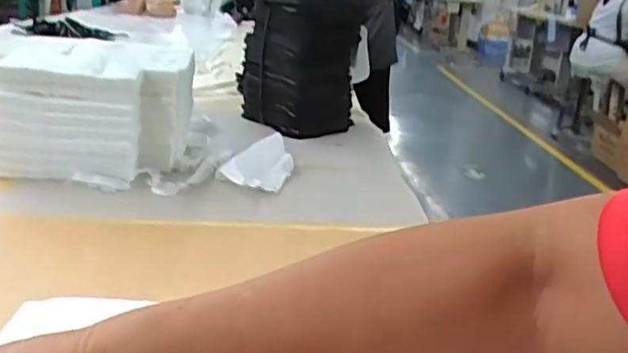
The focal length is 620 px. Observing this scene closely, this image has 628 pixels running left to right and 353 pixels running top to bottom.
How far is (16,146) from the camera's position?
0.777 m

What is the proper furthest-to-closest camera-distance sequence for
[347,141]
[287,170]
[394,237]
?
[347,141] → [287,170] → [394,237]

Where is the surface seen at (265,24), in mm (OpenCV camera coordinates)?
(-80, -252, 1031)

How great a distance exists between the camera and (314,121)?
1051 millimetres

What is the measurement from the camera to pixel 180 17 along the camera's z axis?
2.682m

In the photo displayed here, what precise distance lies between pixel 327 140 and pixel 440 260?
2.458 feet

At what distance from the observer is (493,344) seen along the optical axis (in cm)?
31.8

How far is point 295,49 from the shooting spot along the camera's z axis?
1019 mm

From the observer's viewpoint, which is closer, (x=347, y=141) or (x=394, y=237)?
(x=394, y=237)

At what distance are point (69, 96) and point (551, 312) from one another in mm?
644

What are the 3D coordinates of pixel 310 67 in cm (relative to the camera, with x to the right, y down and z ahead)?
(-0.5, -18.0, 103.0)

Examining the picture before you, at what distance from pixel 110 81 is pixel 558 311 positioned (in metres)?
0.610

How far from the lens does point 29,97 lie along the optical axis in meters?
0.766

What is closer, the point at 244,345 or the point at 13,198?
the point at 244,345

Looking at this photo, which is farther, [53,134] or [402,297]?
[53,134]

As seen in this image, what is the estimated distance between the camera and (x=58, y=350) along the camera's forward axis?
277 millimetres

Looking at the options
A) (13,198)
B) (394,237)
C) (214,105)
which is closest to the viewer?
(394,237)

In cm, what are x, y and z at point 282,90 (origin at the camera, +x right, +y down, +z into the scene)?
(-5.3, -14.4, 104.4)

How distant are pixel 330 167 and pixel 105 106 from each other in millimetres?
335

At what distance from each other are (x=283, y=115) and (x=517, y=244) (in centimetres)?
77.4

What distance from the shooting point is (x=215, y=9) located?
2.654 meters

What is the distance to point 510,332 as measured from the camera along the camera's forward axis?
0.316m

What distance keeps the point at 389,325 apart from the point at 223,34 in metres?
2.308
